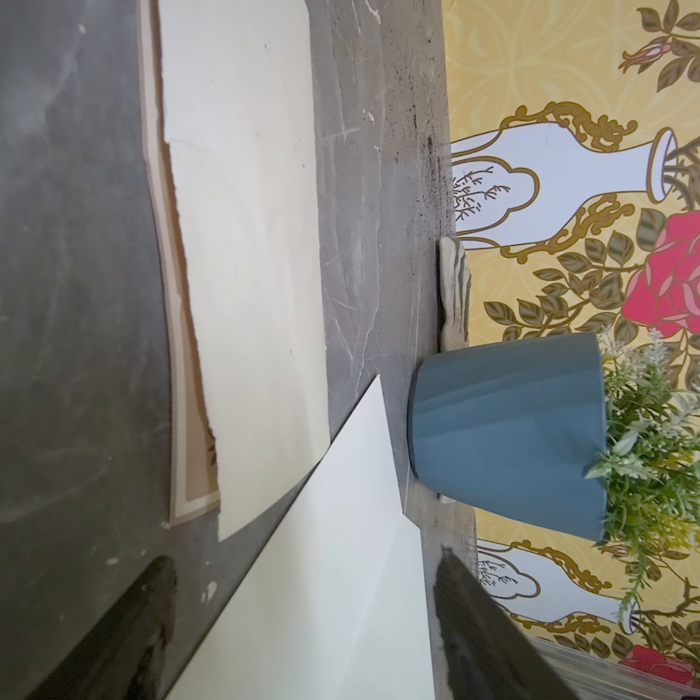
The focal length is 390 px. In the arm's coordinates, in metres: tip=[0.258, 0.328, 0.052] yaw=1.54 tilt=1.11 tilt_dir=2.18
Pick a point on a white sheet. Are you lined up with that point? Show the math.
White sheet: pixel (320, 628)
Spot straight below the gripper: (176, 539)
Gap right in the picture ≈ 0.093 m
Gap up in the picture ≈ -0.065 m
Picture right, in the arm's axes = (cos(yaw), sin(yaw)) = (cos(1.54), sin(1.54)) = (0.031, 1.000)
Picture up, in the arm's axes = (-sin(yaw), cos(yaw)) = (-1.000, 0.031)
Move = gap right * picture right + gap up * picture up = 0.093 * (0.031, 1.000) + (-0.065) * (-1.000, 0.031) = (0.068, 0.091) m
New position = tip + move = (0.258, 0.328) + (0.068, 0.091) = (0.326, 0.419) m
Distance to move = sqrt(0.068^2 + 0.091^2) = 0.114 m
Lined up (within 0.02 m)? 0.114 >= 0.02, so no
